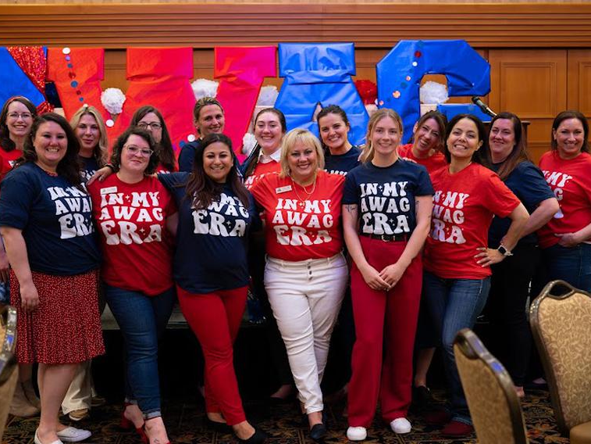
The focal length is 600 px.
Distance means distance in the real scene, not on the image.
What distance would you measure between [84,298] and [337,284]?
121cm

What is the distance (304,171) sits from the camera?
2.97 meters

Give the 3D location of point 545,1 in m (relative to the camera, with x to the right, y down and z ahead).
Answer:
(2.47, -2.18, 5.98)

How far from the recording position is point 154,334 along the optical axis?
2.87 m

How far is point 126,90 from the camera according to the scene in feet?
18.6

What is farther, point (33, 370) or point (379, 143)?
point (33, 370)

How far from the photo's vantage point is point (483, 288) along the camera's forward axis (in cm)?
299

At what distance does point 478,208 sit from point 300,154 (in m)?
0.91

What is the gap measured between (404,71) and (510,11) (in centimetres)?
181

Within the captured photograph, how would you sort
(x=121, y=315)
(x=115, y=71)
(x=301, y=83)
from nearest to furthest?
(x=121, y=315) → (x=301, y=83) → (x=115, y=71)

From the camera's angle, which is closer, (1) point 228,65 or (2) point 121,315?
(2) point 121,315

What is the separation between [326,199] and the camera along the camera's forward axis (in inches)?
118

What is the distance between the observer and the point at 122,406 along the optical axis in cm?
352

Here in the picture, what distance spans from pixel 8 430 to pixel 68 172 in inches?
57.1

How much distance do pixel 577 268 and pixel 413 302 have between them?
114cm

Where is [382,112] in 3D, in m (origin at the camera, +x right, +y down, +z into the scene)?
(0.43, -0.54, 2.98)

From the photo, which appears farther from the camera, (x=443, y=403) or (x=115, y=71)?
(x=115, y=71)

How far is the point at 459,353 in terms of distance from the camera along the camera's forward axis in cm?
169

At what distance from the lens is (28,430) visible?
315 centimetres

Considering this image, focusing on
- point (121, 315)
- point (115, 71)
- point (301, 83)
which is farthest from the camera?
point (115, 71)

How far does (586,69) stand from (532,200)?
11.8ft

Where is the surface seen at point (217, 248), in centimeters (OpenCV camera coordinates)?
(-36, 13, 280)

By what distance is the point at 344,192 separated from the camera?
300cm
